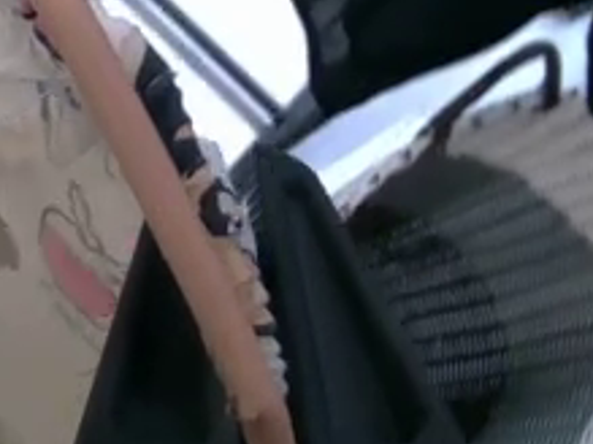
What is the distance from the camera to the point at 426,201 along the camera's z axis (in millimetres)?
1068

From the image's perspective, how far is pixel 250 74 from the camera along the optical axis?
1.18 m

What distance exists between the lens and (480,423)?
1087mm

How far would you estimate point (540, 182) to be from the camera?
1.00 m

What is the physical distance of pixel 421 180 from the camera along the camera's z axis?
1.05m

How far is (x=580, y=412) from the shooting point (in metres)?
0.94

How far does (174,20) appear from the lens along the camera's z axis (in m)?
1.13

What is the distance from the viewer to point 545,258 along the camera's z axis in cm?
106.6

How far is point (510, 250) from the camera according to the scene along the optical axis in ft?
3.54
